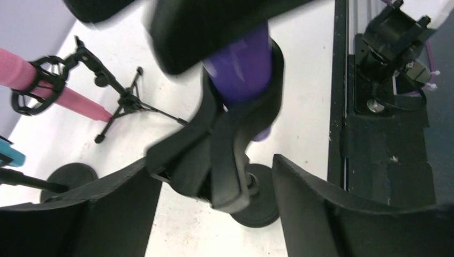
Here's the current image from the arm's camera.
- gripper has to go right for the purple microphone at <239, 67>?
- Yes
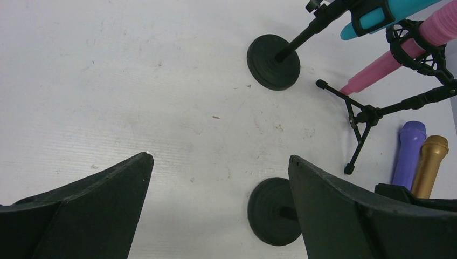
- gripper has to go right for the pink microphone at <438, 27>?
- Yes
